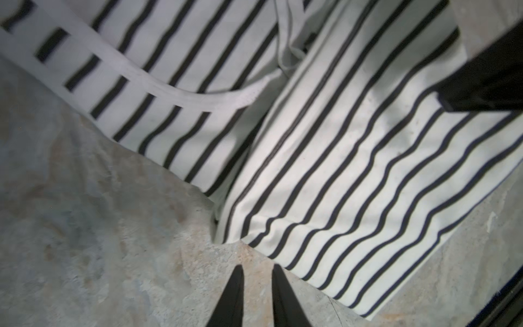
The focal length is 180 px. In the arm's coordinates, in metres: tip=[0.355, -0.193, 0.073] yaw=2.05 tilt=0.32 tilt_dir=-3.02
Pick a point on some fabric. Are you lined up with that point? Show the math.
Fabric: at (329, 157)
Spot straight below the gripper: (251, 217)
Offset right in the picture ≈ 0.066 m
Offset up in the picture ≈ 0.047 m
Picture right, in the arm's axes = (cos(yaw), sin(yaw)) = (cos(2.05), sin(2.05)) = (-0.461, 0.887)
Picture up, in the arm's axes = (-sin(yaw), cos(yaw)) = (-0.887, -0.461)
Move = offset right · picture right + offset up · picture up = 0.066 · (-0.461, 0.887) + 0.047 · (-0.887, -0.461) = (-0.072, 0.037) m
New position = tip + move = (0.355, -0.193) + (-0.072, 0.037) = (0.283, -0.156) m
Distance to move = √((-0.072)² + 0.037²) = 0.081 m
Lined up (within 0.02 m)? 0.081 ≥ 0.02, so no
